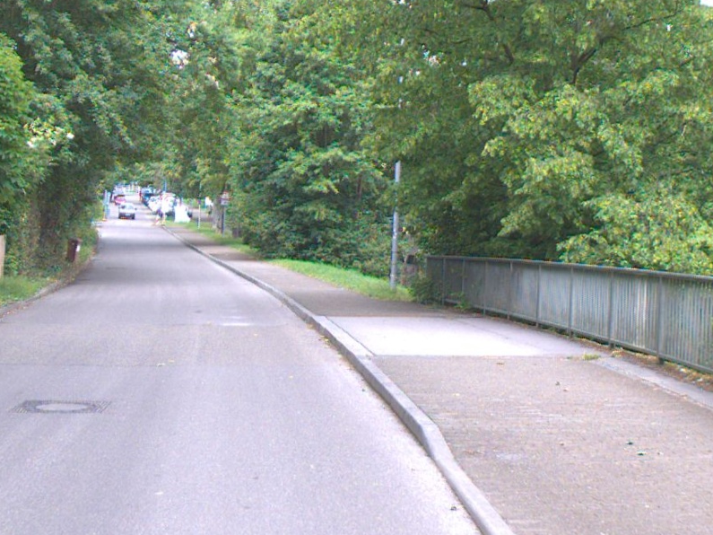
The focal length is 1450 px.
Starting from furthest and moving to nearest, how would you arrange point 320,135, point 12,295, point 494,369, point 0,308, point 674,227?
point 320,135 → point 12,295 → point 0,308 → point 674,227 → point 494,369

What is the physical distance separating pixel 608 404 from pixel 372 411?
1.99 meters

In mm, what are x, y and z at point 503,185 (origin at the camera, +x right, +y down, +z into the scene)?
(2718, -1443, 26894)

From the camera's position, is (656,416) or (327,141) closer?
(656,416)

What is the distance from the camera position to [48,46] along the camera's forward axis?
37.7 metres

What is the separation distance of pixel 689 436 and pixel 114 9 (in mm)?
31471

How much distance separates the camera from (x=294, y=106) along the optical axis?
59.6 m

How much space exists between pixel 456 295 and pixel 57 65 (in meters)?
15.1

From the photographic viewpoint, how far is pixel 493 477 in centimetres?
899

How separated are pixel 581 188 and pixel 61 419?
11.9 metres

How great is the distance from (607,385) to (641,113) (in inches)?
381

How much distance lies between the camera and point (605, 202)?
836 inches

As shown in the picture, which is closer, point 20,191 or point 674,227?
point 674,227

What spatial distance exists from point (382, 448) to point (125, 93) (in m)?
30.3

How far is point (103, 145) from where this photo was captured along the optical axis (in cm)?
4382

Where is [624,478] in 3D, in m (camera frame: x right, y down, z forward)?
(1.64, 1.23, 8.96)

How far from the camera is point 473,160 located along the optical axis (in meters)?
24.6

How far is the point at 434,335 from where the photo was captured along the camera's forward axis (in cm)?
2003

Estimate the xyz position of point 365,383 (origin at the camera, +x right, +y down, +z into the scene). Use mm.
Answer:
(89, 1127, 14826)

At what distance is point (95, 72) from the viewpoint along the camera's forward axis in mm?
40679

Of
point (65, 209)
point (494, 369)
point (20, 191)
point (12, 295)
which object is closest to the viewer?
point (494, 369)

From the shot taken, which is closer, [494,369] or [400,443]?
[400,443]

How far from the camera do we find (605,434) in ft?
34.4
